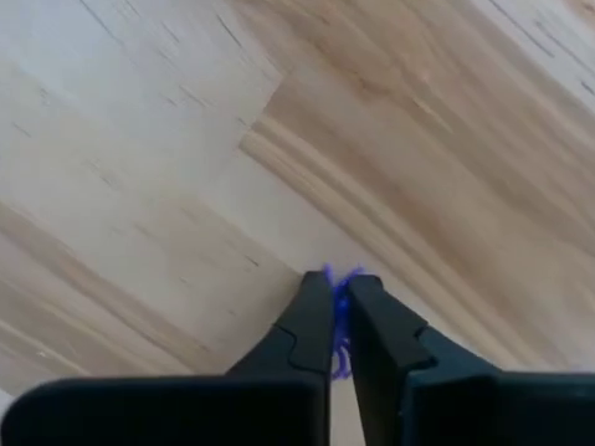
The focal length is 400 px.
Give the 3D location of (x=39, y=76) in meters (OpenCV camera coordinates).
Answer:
(-0.057, -0.032, 0.088)

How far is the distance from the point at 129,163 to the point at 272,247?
0.125 feet

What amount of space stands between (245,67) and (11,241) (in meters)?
0.07

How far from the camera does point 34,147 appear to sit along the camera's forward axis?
0.09 metres

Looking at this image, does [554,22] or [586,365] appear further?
[586,365]

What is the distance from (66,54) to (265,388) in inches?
3.41

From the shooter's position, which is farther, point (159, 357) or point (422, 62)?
point (159, 357)

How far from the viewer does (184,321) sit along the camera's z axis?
103 mm

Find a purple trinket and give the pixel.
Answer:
[340,304]

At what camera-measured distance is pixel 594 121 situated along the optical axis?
0.08 meters

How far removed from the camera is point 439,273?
0.10 metres

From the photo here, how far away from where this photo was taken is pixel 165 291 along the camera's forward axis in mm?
101

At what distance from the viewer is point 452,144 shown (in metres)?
0.09

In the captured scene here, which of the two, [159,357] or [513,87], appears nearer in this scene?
[513,87]

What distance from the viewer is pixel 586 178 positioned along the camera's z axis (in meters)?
0.09

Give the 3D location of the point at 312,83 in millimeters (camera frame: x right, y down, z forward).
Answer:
(3, -30, 85)

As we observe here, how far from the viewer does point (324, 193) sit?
0.301 ft

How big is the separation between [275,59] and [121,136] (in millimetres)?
39
